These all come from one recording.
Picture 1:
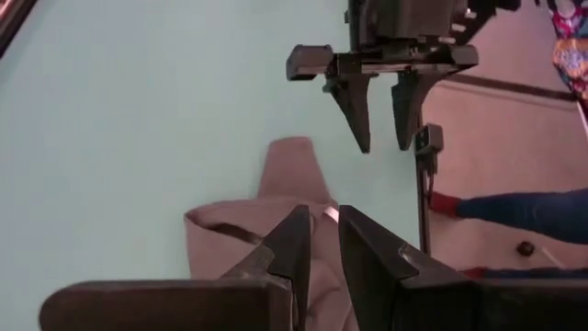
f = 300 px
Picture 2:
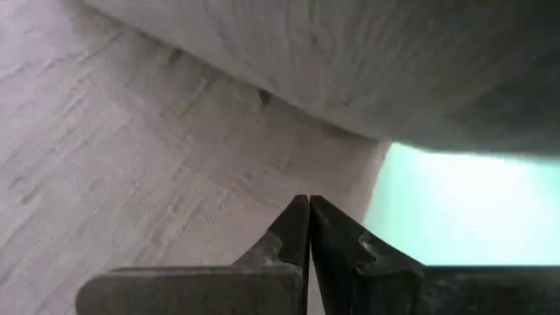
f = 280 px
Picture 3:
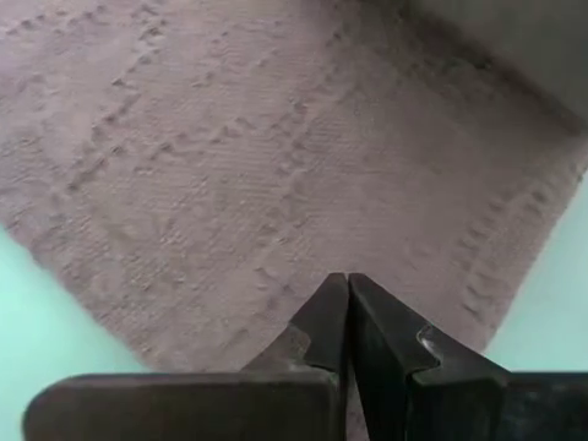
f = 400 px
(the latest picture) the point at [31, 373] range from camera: 116 millimetres.
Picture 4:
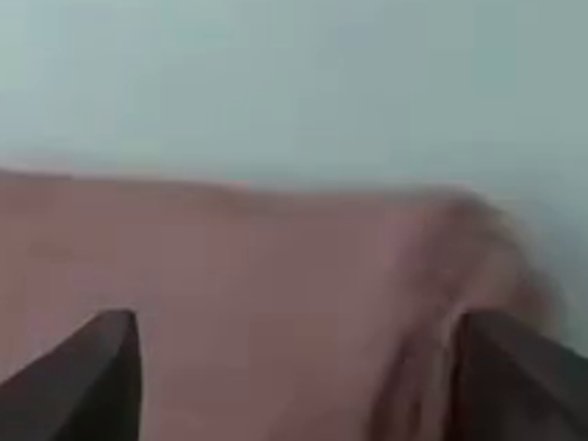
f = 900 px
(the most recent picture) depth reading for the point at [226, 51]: 174 millimetres.
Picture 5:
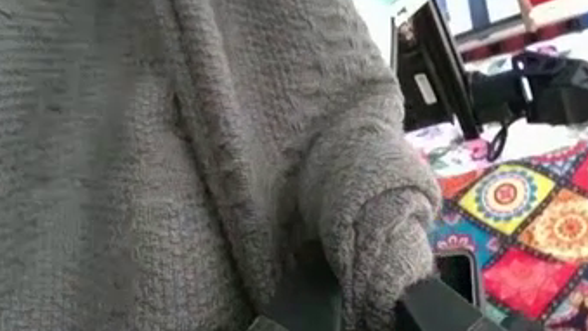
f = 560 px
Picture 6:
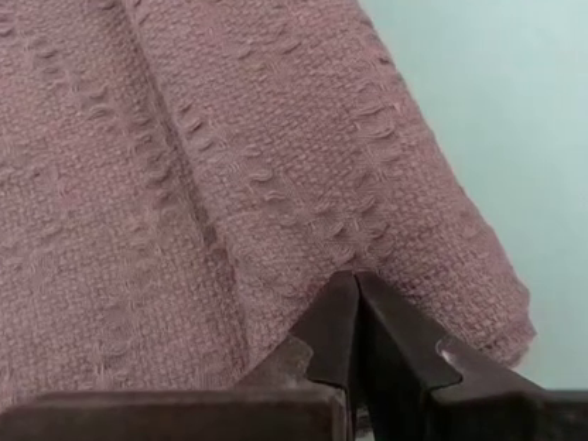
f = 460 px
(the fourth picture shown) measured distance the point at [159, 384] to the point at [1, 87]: 94 millimetres.
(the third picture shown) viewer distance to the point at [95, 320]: 120 millimetres.
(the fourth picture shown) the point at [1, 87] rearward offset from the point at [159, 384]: 55 millimetres.
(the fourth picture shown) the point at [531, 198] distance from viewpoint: 139 millimetres.
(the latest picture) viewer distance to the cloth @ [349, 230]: 108 millimetres.
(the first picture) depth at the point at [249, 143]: 494 millimetres.
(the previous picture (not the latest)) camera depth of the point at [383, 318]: 81 millimetres.
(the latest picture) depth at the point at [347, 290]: 94 millimetres.
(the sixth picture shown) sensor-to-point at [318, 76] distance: 109 millimetres.
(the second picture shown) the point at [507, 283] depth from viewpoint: 35 millimetres.
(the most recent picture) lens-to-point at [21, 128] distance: 138 millimetres.
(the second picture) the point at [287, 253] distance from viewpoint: 63 millimetres.
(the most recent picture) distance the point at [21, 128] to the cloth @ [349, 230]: 103 millimetres.
